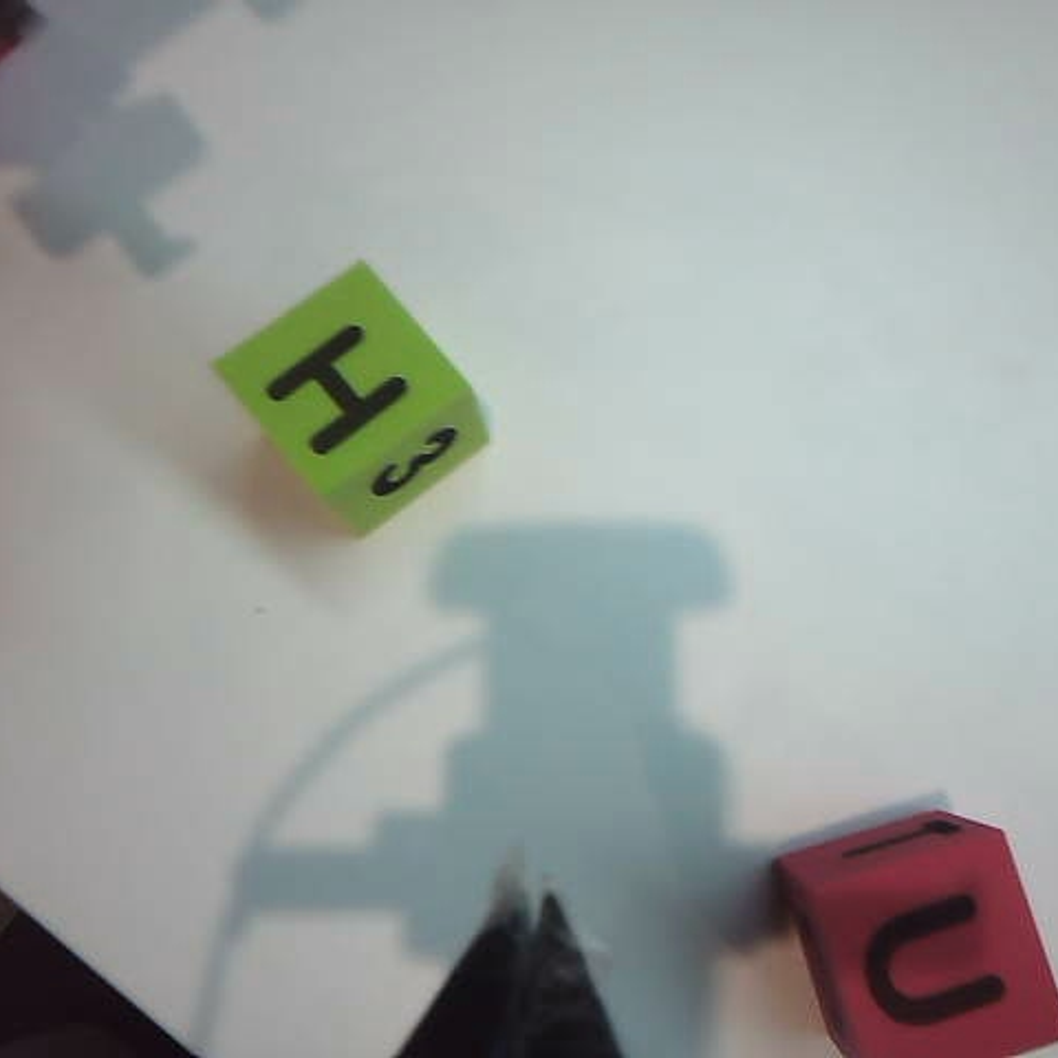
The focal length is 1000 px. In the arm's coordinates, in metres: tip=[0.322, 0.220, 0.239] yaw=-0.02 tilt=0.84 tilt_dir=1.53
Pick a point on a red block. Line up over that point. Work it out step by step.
Red block: at (924, 948)
Spot straight below the gripper: (584, 850)
Error right in the image ≈ 0.083 m
Error up in the image ≈ -0.018 m
Image right, in the arm's axes = (cos(yaw), sin(yaw)) = (cos(-0.02), sin(-0.02)) = (1.000, -0.020)
Image up, in the arm's axes = (-sin(yaw), cos(yaw)) = (0.020, 1.000)
Move = error right × image right + error up × image up = 0.083 × (1.000, -0.020) + (-0.018) × (0.020, 1.000) = (0.083, -0.020) m
Target = tip + move = (0.322, 0.220) + (0.083, -0.020) = (0.405, 0.200) m
Distance to move = √(0.083² + (-0.020)²) = 0.085 m
Lined up already (within 0.02 m)? 0.085 ≥ 0.02, so no
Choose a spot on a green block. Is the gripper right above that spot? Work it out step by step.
Green block: at (355, 395)
Spot straight below the gripper: (584, 850)
Error right in the image ≈ -0.065 m
Error up in the image ≈ 0.118 m
Image right, in the arm's axes = (cos(yaw), sin(yaw)) = (cos(-0.02), sin(-0.02)) = (1.000, -0.020)
Image up, in the arm's axes = (-sin(yaw), cos(yaw)) = (0.020, 1.000)
Move = error right × image right + error up × image up = -0.065 × (1.000, -0.020) + 0.118 × (0.020, 1.000) = (-0.063, 0.119) m
Target = tip + move = (0.322, 0.220) + (-0.063, 0.119) = (0.259, 0.339) m
Distance to move = √((-0.063)² + 0.119²) = 0.135 m
Lined up (within 0.02 m)? 0.135 ≥ 0.02, so no
